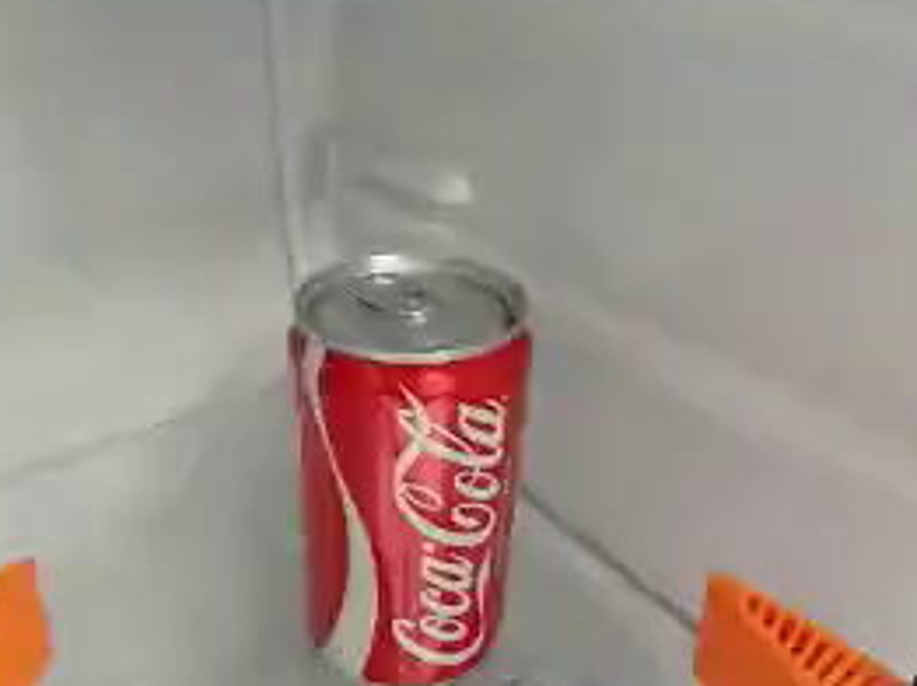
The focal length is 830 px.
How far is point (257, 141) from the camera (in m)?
0.33
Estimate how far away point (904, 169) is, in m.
0.16
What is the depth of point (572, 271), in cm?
24.1
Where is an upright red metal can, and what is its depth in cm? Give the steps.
Location: (414, 491)
Edge pixels: (299, 472), (523, 472)
Size in the image = 523 − 299 = 224 px
Real size ≈ 5.4 cm
Distance = focal length × real size / size in the image = 830 × 5.4 / 224 = 20.0 cm
